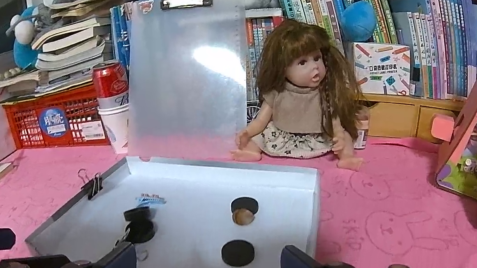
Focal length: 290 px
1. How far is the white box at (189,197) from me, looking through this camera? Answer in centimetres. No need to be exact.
Its depth is about 38 cm.
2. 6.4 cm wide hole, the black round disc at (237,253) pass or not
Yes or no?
Yes.
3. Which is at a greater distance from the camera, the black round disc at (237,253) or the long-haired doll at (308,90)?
The long-haired doll is more distant.
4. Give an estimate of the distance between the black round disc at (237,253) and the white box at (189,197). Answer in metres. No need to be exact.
That's roughly 0.13 m.
